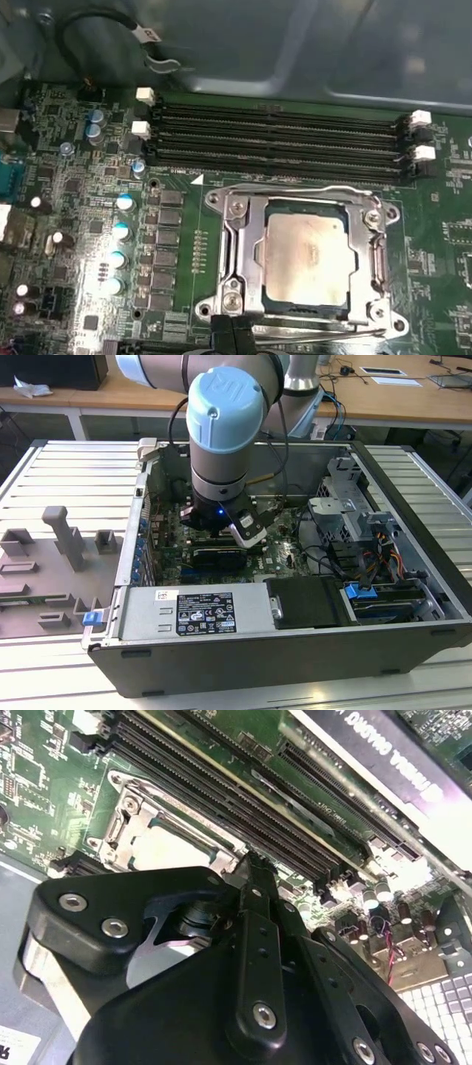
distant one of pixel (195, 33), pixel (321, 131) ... pixel (321, 131)
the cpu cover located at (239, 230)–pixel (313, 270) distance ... 4.0 cm
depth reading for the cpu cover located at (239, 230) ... 19.1 cm
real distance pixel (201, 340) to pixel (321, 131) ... 12.7 cm
